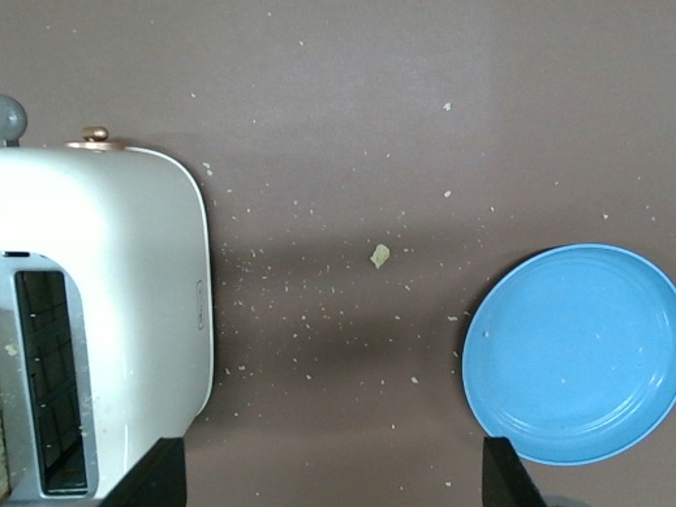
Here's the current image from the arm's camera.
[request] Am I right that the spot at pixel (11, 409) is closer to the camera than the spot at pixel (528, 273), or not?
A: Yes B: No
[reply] A
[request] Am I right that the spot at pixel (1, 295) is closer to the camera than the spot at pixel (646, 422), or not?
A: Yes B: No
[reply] A
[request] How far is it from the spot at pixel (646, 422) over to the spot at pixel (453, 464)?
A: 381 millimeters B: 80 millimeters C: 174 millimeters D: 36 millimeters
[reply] C
